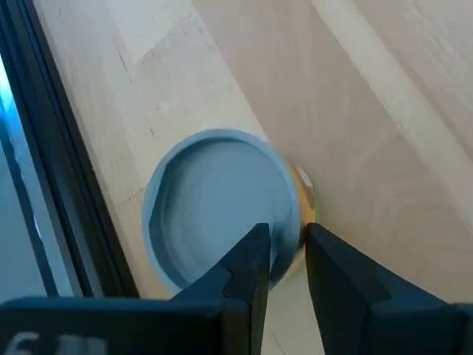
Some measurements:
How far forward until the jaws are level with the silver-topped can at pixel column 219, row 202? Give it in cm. Approx. 1.6cm.
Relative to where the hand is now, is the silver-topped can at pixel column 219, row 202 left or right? It's left for the silver-topped can at pixel column 219, row 202.
